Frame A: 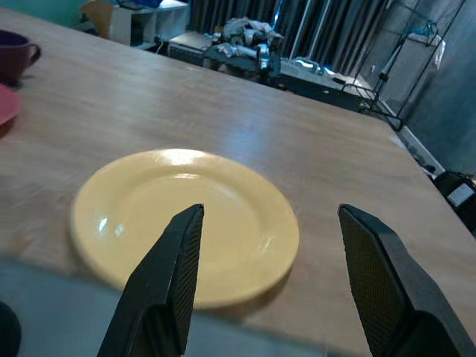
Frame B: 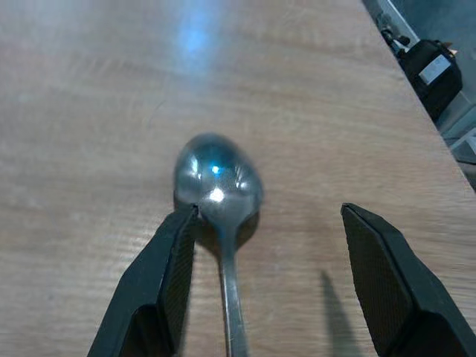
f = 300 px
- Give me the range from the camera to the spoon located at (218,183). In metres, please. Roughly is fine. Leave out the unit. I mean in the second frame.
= 0.12
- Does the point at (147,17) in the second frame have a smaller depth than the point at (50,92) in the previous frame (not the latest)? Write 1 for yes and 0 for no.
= 1
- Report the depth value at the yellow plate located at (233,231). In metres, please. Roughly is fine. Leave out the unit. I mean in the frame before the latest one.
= 0.28
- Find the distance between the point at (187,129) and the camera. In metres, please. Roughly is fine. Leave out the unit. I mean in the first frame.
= 0.45
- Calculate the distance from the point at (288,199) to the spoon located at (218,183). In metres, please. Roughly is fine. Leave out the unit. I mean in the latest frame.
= 0.03
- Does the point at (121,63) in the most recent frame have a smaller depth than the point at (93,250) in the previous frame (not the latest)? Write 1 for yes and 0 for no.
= 1
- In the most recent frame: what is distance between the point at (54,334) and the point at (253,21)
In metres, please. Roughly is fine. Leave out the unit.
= 0.21
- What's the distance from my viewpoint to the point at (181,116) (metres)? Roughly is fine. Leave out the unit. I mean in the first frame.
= 0.48
